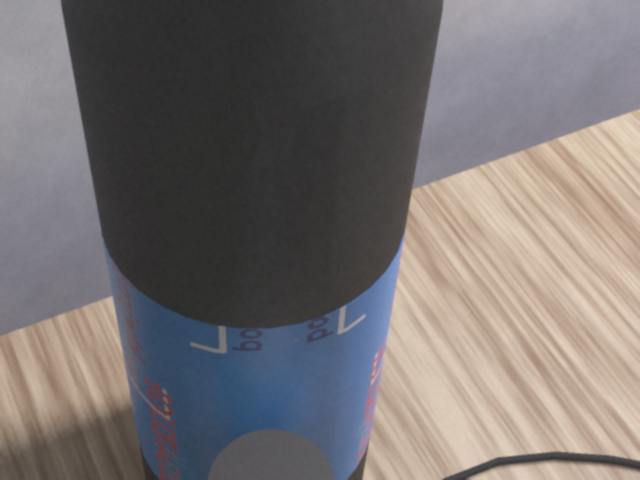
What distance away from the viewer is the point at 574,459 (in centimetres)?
42.0

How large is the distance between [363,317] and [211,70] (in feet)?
0.341

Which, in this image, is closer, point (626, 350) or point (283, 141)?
point (283, 141)

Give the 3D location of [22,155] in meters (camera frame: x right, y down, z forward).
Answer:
(-0.137, -0.039, 0.474)

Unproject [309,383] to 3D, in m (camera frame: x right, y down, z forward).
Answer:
(-0.003, 0.041, 0.296)

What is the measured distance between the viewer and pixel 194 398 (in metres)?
0.301

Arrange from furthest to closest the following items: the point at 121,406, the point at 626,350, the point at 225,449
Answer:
the point at 626,350 > the point at 121,406 > the point at 225,449

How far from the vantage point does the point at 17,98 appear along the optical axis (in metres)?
0.450

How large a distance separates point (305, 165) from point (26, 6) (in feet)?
0.786

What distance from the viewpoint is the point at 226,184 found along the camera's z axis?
0.744 ft

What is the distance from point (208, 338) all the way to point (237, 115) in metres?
0.083

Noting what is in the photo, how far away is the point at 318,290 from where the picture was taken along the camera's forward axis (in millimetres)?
262

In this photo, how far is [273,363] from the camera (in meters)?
0.282

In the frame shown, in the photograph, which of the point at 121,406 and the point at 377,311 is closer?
the point at 377,311

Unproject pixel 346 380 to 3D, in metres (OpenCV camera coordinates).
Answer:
(0.008, 0.042, 0.308)

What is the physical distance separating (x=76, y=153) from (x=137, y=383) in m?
0.196

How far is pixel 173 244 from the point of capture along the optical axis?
24.8cm

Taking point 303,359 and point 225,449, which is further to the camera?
point 303,359

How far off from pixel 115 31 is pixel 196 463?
16.7 cm

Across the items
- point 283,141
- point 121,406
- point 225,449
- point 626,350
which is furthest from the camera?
point 626,350

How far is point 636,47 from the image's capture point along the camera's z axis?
646 millimetres

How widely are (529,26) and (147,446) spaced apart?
1.133ft

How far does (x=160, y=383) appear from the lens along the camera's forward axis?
306 mm
